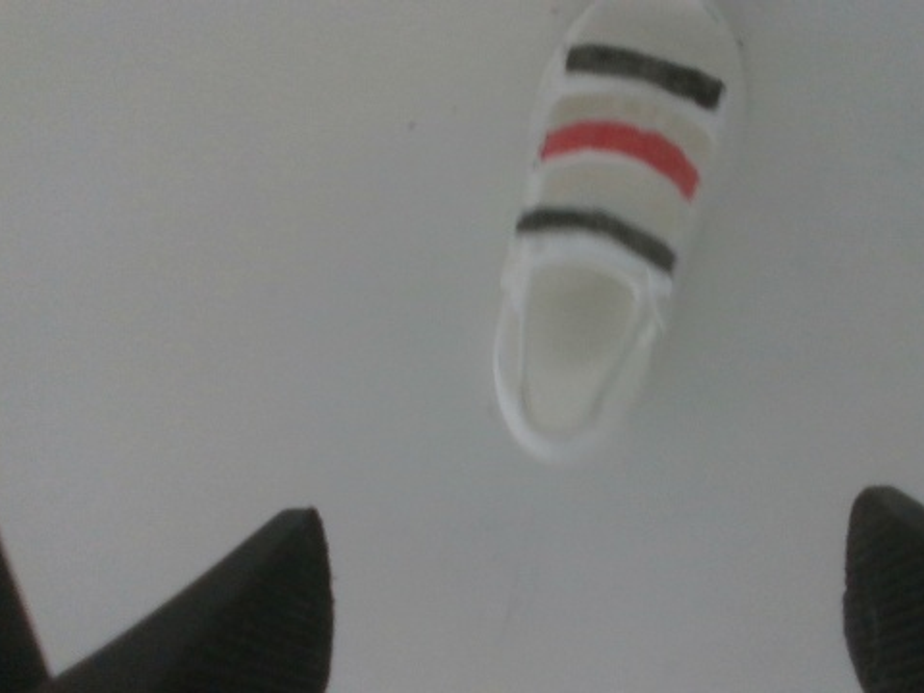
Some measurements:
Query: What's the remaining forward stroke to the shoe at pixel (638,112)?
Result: Around 13.4 centimeters forward.
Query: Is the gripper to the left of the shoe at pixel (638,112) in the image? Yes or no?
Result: yes
